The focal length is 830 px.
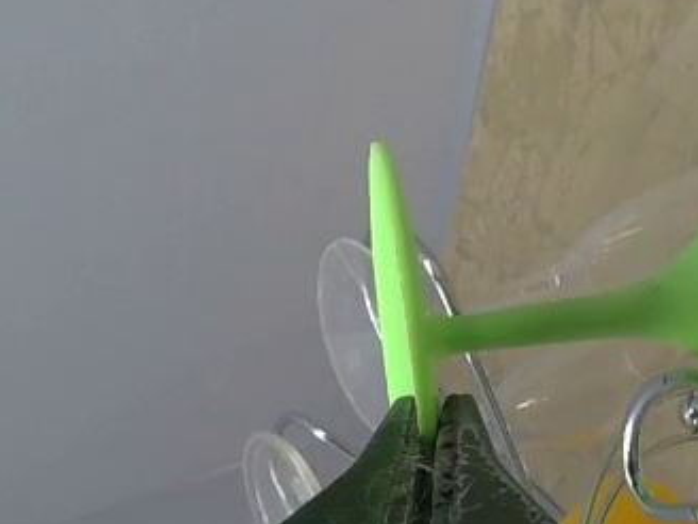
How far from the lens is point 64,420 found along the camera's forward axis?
2.210 ft

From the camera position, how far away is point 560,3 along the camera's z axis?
592mm

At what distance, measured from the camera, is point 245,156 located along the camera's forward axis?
635 mm

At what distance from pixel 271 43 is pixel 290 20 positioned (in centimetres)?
2.1

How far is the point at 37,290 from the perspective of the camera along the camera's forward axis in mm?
608

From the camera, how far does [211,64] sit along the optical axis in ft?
1.922

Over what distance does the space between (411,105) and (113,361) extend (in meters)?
0.308

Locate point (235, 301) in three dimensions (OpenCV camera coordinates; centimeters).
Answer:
(-9.0, 3.2, 69.8)

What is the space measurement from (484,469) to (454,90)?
62.2 centimetres

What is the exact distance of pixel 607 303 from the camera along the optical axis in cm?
15.6

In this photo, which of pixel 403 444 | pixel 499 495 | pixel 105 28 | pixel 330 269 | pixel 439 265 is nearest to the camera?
pixel 499 495

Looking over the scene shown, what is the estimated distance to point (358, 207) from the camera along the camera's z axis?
0.713m

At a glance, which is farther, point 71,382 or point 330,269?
point 71,382

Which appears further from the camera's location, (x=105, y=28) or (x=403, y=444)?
(x=105, y=28)

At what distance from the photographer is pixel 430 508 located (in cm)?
9.3

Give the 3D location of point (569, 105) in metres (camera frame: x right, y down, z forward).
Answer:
(0.164, -0.117, 0.604)

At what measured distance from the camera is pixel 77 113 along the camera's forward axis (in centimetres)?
56.0

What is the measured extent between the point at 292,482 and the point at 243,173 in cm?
37.7

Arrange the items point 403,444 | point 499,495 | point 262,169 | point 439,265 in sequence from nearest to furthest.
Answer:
1. point 499,495
2. point 403,444
3. point 262,169
4. point 439,265

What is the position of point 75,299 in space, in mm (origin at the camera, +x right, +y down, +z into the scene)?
(-192, 27, 626)

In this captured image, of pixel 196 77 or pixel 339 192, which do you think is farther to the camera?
pixel 339 192

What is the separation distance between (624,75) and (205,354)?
15.80 inches

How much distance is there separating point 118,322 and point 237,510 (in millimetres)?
210
